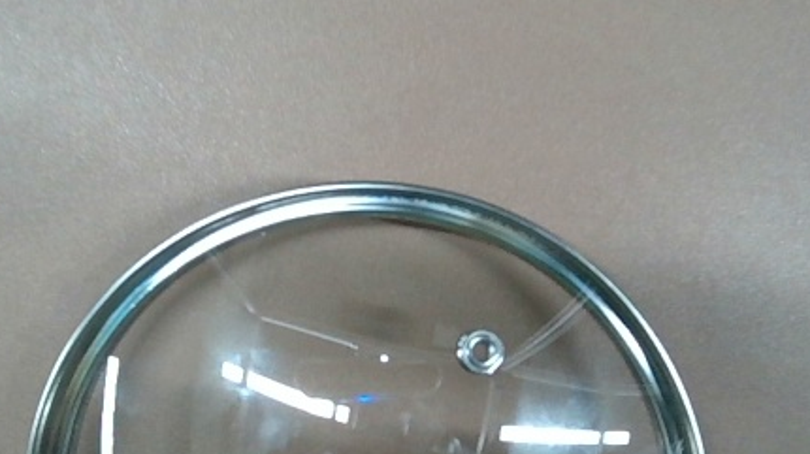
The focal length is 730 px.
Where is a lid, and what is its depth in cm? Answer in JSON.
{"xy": [404, 334], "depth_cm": 19.1}
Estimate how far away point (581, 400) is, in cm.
19.4
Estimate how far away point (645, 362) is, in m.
0.186
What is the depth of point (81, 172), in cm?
19.1
